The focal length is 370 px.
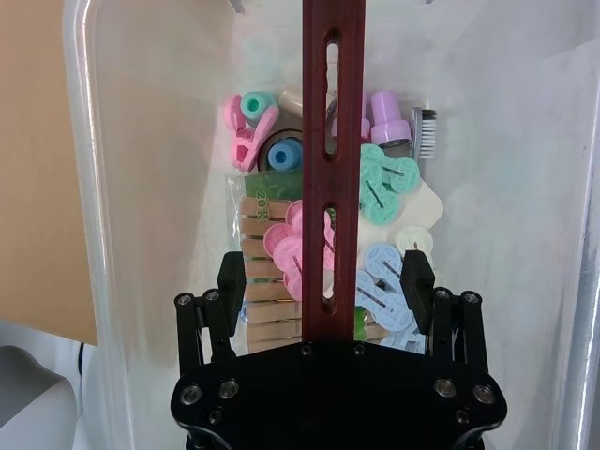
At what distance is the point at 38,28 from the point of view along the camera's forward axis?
0.296 meters

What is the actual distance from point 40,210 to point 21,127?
73 mm

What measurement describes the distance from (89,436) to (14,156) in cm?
46.4

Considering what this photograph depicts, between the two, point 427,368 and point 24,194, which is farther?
point 24,194

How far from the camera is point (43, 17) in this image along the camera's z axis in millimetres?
294

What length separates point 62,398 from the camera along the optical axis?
0.393 meters

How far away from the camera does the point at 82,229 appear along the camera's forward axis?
0.331 meters

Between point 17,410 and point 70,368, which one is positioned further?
point 70,368

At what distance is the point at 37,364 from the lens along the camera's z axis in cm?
40.1

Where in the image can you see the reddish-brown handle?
(333,112)

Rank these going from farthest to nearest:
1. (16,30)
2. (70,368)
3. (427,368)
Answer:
(70,368)
(16,30)
(427,368)

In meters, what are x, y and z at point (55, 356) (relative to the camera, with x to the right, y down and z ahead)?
(-0.335, 0.181, 0.503)

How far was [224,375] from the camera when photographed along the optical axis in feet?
0.376

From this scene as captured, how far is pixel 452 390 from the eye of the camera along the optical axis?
0.109 metres

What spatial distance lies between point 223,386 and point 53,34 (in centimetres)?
32.7

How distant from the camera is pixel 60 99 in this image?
306mm

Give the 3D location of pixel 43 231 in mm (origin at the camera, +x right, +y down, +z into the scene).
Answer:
(-235, 5, 336)

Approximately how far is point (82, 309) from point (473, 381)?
0.352 metres
